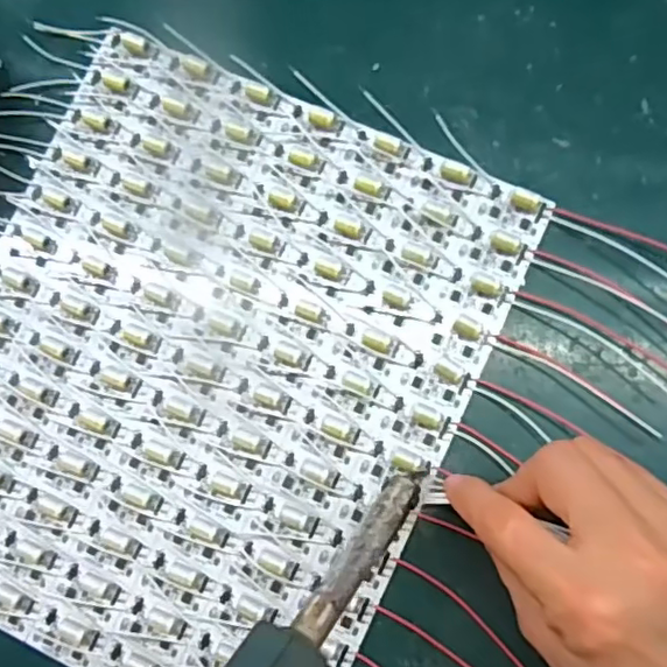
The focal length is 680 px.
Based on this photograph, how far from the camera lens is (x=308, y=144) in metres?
0.341

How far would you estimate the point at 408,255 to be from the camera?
328mm

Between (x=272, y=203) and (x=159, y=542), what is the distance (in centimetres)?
17.0

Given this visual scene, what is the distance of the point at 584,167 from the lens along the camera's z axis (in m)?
0.338

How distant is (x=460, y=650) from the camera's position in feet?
0.956

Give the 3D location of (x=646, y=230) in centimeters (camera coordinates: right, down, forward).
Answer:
(14.4, -4.6, 33.0)

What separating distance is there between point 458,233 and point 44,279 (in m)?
0.204

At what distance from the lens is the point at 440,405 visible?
1.033ft

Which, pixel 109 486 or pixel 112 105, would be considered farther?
pixel 112 105

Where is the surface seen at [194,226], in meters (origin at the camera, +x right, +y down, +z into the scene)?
(-0.070, -0.051, 0.334)

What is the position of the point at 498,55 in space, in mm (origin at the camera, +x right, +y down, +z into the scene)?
(79, -135, 350)

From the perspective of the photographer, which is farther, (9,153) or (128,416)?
(9,153)

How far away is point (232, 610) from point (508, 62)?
0.293 metres

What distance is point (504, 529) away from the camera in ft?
0.815

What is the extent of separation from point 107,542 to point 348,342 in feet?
0.481

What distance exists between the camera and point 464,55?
35.2 centimetres

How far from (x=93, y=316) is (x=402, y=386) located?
0.502 ft

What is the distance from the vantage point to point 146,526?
30.6cm

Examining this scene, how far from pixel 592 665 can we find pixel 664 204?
212 mm

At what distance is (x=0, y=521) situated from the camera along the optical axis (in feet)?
1.013
